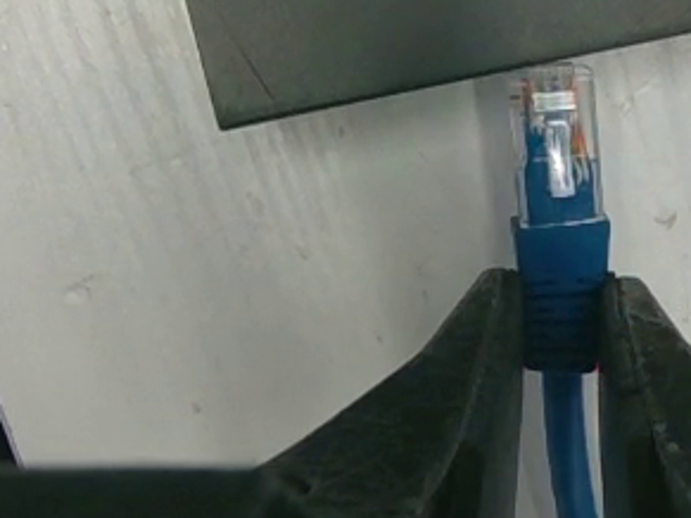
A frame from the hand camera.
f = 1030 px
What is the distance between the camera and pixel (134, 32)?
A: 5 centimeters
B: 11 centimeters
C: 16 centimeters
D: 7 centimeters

C

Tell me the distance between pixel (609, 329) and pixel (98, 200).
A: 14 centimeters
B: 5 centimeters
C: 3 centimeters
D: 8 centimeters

D

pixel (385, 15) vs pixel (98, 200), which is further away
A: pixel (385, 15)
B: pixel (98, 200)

B

